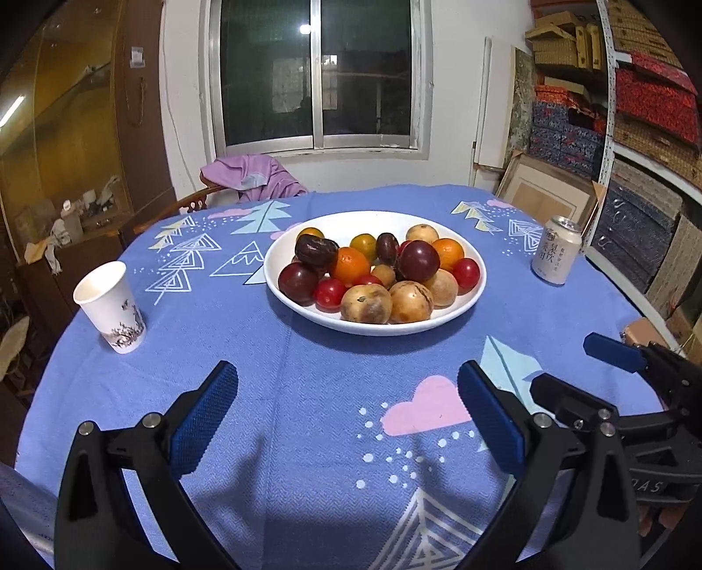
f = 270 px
Find the difference in distance from the camera, the purple garment at <255, 176> versus the drink can at <555, 250>. Answer in cm. -> About 68 centimeters.
Quick one: the white oval plate at <472, 298> nearer the lens than point <229, 215>? Reply YES or NO. -> YES
what's the real distance point <220, 458> to the purple garment at <255, 176>
Answer in cm. -> My estimate is 103 centimeters.
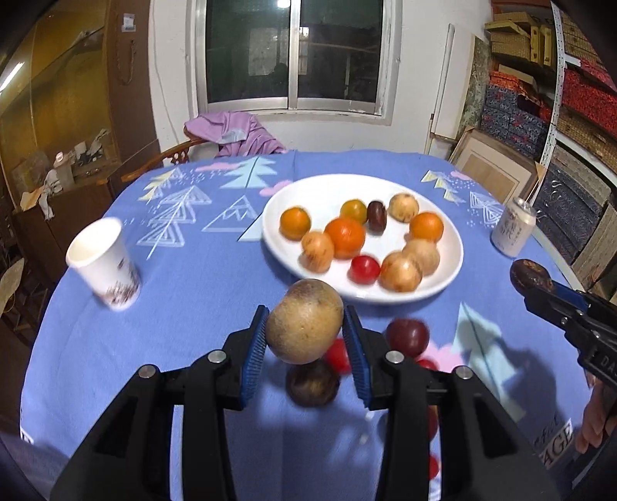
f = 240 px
Find the difference in distance from the camera, point <305, 58> versus the tan round fruit at <304, 321>. Answer in cm. -> About 91 centimeters.
Quick one: point <137, 115> nearer the lens than point <403, 373>? Reply YES or NO. -> NO
what's the real distance the tan round fruit at <304, 321> to point <137, 115>
Answer in cm. -> My estimate is 131 centimeters.
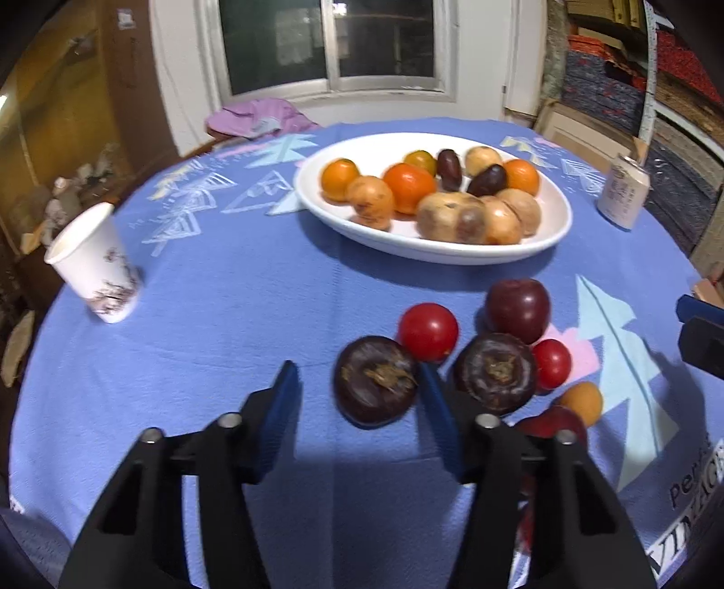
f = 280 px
Find the difference in distance from the camera, the lilac cloth at <257, 115> versus the larger red tomato at <428, 330>. Answer in cm. -> About 68 centimeters.
Quick one: point <330, 254> nearer the lens than point <422, 383>? Reply YES or NO. -> NO
what's the real distance the white oval dish at <452, 253> to the smaller red tomato at <551, 364>
Answer in cm. -> My estimate is 8 centimeters.
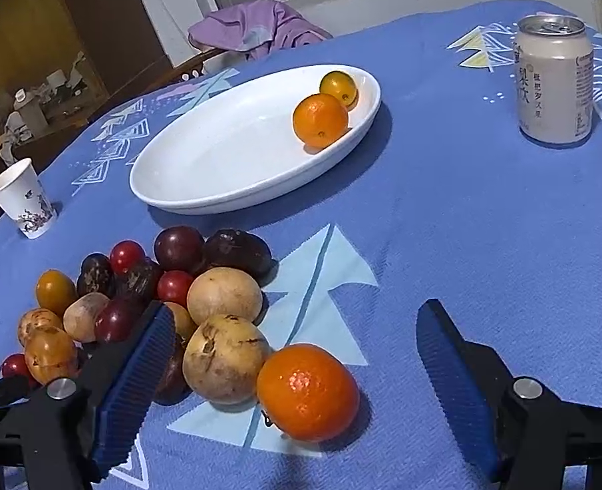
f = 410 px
Find the difference in distance from the camera, the white oval plate at <227, 159> versus point <350, 413>. Answer in cm. -> About 24 centimeters.
Quick one: the mandarin at <308, 393> nearer the lens than the drink can at <554, 79>? Reply YES or NO. -> YES
what's the real distance the white oval plate at <227, 159> to the drink can at <554, 79>
Answer in cm. -> My estimate is 31 centimeters.
